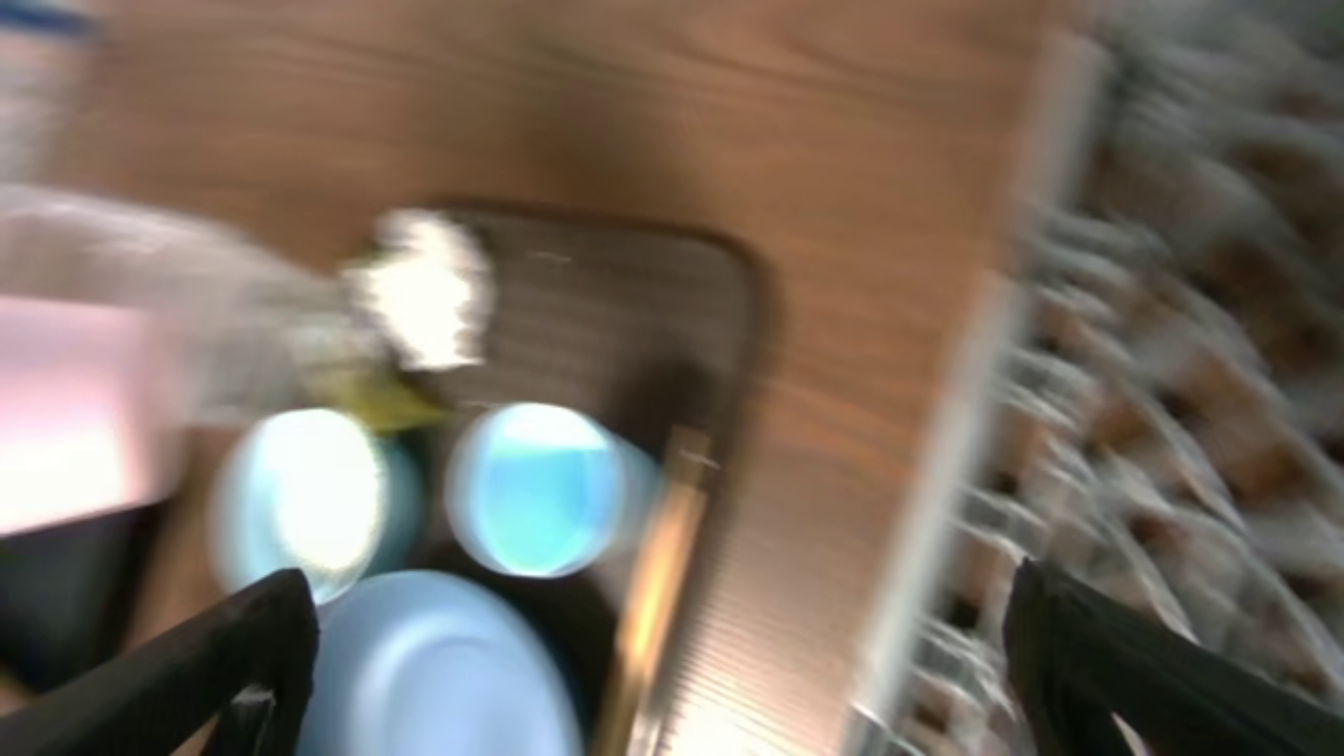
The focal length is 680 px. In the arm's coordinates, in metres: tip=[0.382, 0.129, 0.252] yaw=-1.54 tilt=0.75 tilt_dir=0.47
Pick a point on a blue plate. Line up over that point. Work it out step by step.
Blue plate: at (435, 679)
Going straight down, the gripper lands at: (865, 565)
Gap right in the picture ≈ -0.250 m
Gap up in the picture ≈ -0.070 m
Picture right, in the arm's axes = (cos(yaw), sin(yaw)) = (cos(-1.54), sin(-1.54)) = (0.031, -1.000)
Picture up, in the arm's axes = (-sin(yaw), cos(yaw)) = (1.000, 0.031)
Move = gap right * picture right + gap up * picture up = -0.250 * (0.031, -1.000) + (-0.070) * (1.000, 0.031) = (-0.078, 0.248) m
Goal = tip + move = (0.382, 0.129) + (-0.078, 0.248) = (0.304, 0.377) m
Distance to move = sqrt((-0.078)^2 + 0.248^2) = 0.260 m
Lined up before the move (within 0.02 m)? 0.260 >= 0.02, so no
